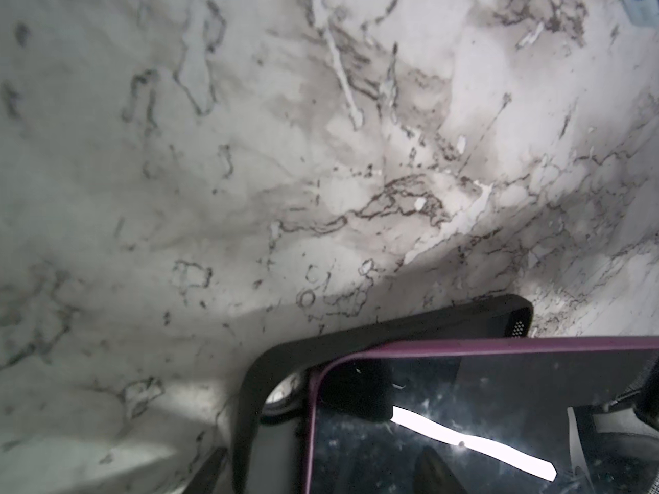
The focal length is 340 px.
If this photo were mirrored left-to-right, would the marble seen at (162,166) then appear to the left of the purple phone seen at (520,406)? No.
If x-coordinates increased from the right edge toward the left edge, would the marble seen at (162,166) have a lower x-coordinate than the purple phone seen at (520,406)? No.
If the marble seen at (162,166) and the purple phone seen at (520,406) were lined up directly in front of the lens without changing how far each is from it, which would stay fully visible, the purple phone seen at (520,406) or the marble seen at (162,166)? The marble.
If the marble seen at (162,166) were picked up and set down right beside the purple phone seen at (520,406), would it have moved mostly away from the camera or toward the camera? Away from the camera.
